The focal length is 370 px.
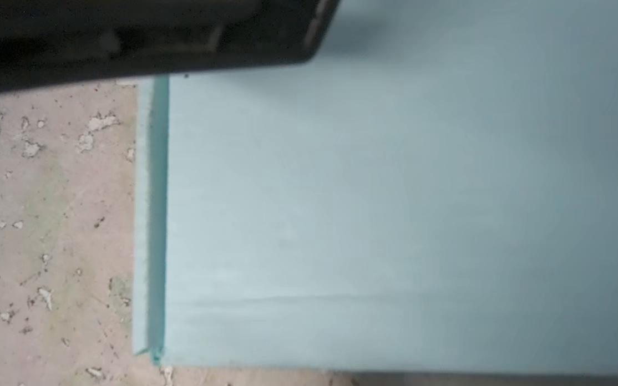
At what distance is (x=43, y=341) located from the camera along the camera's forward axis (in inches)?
5.76

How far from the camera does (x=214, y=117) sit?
9.8cm

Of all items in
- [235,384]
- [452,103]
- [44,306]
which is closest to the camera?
[452,103]

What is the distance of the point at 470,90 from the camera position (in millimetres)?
89

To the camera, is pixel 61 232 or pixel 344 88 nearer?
pixel 344 88

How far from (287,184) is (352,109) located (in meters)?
0.023

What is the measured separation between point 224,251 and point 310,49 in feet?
0.165

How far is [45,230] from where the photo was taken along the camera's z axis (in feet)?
0.511

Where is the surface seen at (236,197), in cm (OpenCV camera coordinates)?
(-1.8, 0.1, 9.3)

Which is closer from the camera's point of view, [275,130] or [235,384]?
[275,130]

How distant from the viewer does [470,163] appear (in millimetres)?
86

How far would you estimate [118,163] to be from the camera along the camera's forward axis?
15.3cm

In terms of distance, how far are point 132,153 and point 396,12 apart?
0.377 ft

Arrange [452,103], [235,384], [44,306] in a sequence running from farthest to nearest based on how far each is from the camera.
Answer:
[44,306] > [235,384] > [452,103]

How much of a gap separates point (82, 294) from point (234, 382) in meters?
0.072

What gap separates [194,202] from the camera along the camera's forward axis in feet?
0.312

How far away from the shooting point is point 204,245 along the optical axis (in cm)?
9.3

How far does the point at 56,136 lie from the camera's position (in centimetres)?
16.4

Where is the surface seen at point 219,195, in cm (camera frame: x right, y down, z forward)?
(-2.3, 0.1, 9.4)

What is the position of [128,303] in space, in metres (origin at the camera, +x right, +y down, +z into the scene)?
(-0.070, 0.040, 0.141)

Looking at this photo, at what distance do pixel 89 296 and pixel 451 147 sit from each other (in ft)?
0.465

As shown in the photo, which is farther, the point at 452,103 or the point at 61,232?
the point at 61,232

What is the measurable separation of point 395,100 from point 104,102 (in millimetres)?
132
